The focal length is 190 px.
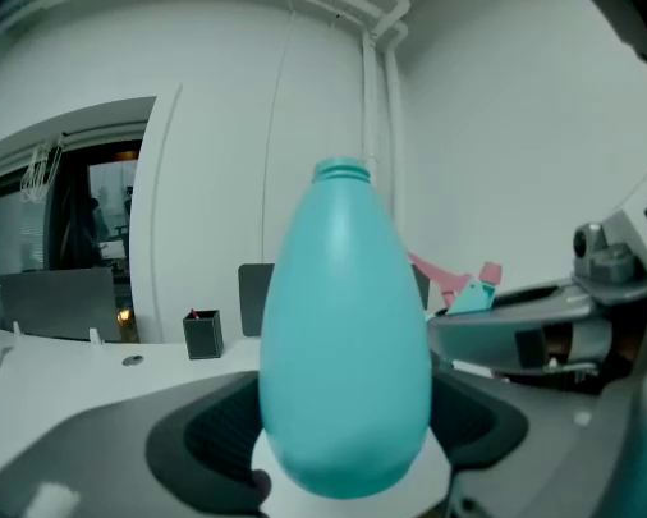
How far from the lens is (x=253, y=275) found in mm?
572

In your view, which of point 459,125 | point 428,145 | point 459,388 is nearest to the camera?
point 459,388

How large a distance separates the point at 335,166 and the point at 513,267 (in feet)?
2.908

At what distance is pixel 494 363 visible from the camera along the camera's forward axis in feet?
0.232

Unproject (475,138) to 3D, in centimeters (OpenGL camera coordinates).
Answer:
(67.5, 57.0, -66.2)

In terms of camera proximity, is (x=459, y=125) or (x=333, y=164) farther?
(x=459, y=125)

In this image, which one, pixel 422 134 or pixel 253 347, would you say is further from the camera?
pixel 422 134

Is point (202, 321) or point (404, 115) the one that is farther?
point (404, 115)

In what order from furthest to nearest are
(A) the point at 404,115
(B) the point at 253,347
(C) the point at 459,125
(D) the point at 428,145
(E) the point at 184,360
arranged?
1. (A) the point at 404,115
2. (D) the point at 428,145
3. (C) the point at 459,125
4. (B) the point at 253,347
5. (E) the point at 184,360

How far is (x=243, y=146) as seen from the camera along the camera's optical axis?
2.490 feet

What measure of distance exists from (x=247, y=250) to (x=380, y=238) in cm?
80.7

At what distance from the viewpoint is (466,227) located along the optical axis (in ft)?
2.425

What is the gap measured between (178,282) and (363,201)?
2.832ft

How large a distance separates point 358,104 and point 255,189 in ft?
2.675

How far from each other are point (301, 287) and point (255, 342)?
0.624 meters

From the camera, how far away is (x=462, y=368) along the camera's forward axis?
373 mm

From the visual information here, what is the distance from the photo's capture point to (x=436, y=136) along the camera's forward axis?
0.835 meters

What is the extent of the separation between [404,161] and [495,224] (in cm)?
63.7

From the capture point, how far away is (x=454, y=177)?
0.773m

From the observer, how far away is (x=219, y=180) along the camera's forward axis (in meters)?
0.730

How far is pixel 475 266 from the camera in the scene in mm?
702

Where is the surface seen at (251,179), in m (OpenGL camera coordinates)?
(-0.309, 0.341, -0.783)

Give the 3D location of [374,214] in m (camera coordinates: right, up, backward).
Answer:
(0.017, 0.015, -0.062)
